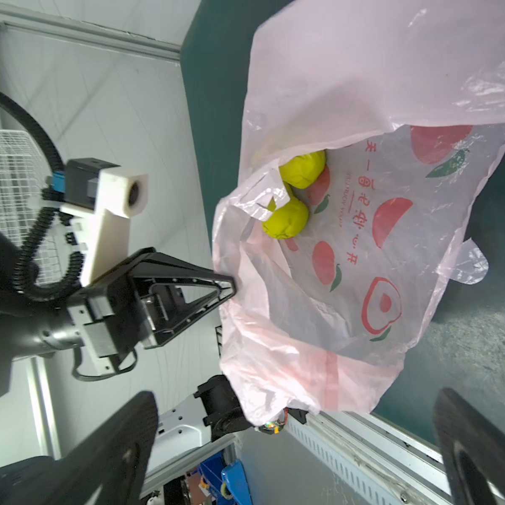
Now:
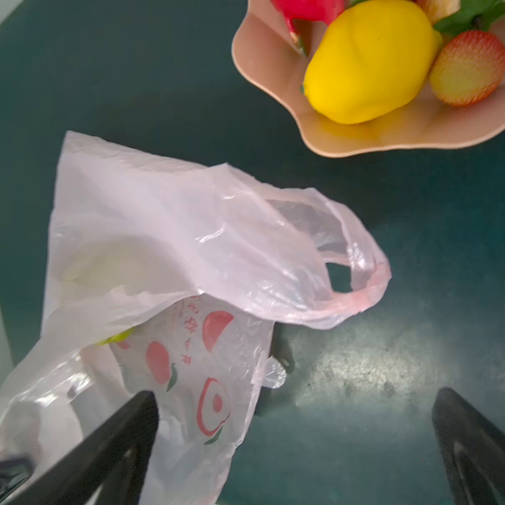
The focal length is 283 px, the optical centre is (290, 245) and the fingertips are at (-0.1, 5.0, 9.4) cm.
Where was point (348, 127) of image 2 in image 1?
out of view
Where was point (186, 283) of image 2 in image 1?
[375, 119]
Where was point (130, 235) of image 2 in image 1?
[310, 101]
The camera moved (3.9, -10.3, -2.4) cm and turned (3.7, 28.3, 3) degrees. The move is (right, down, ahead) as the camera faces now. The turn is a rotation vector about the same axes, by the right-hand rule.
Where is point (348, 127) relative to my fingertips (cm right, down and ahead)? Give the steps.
Match in image 1: out of view, so can't triangulate
Depth by eye ≈ 20.9 cm
Right of the camera ≈ 4.3 cm
Down from the camera ≈ -8.1 cm
Offset = (right, down, depth) - fingertips = (4.3, -8.1, 20.9) - (-0.1, 5.0, 9.4) = (4.4, -13.1, 11.5) cm
Between the fingers? no
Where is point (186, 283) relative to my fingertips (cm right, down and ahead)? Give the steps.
Match in image 1: (375, 119)
Lens distortion: small
Without the rotation = (375, 119) rotated by (-3.7, -28.3, -3) degrees = (226, 142)
Parallax in y = 142 - 283 = -141 px
Pixels from centre = 142 - 245 = -103 px
Depth = (focal length * move down - pixels from centre * move ahead) / parallax = (283 * (-10.3) - (-103) * (-2.4)) / (-141) = (-2914.9 - 247.2) / (-141) = -3162.1 / (-141) = 22.4 cm
Right of the camera ≈ -8.3 cm
Down from the camera ≈ 2.8 cm
Offset = (right, down, depth) - fingertips = (-8.3, 2.8, 22.4) - (-0.1, 5.0, 9.4) = (-8.2, -2.2, 13.0) cm
Between the fingers? no
